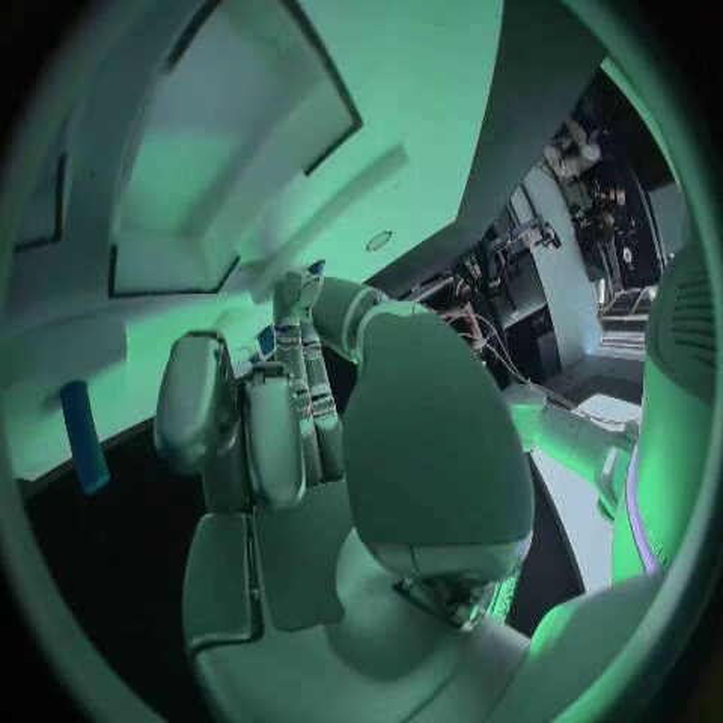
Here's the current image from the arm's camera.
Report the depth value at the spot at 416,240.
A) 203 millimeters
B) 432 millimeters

A)

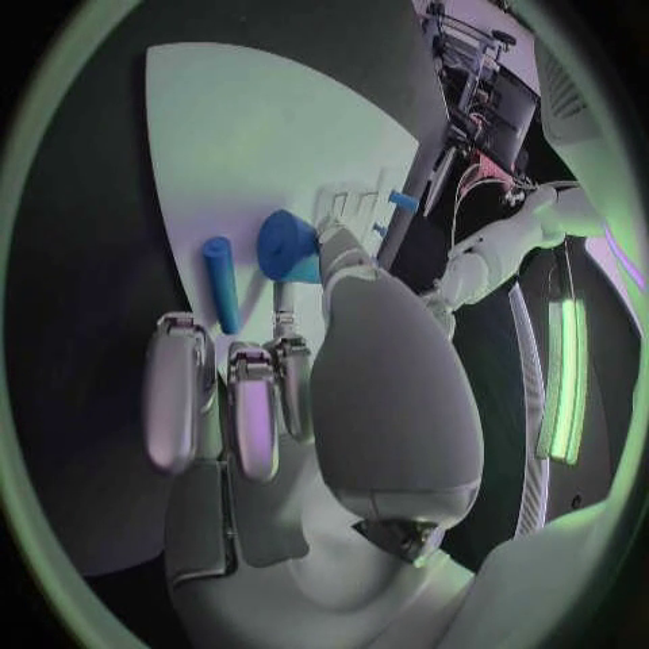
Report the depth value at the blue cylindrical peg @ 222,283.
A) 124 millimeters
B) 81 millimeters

B)

